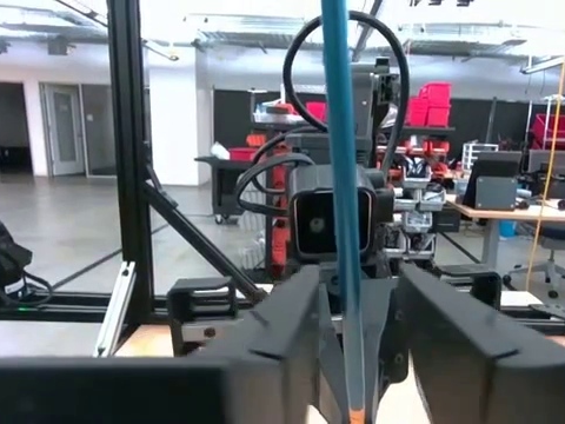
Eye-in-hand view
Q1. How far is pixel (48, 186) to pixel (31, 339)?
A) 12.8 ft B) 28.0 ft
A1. A)

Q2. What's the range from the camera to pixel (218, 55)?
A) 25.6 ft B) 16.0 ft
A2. B)

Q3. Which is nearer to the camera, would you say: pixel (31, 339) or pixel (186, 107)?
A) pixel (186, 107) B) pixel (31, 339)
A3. B)

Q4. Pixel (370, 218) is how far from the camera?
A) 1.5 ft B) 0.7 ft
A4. B)

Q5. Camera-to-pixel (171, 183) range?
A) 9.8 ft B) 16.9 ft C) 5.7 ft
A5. B)

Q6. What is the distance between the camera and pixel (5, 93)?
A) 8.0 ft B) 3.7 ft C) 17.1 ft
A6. C)

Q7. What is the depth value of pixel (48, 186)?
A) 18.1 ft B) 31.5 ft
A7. A)

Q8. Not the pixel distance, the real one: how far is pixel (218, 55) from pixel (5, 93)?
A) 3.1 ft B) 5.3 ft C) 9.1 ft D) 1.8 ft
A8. C)

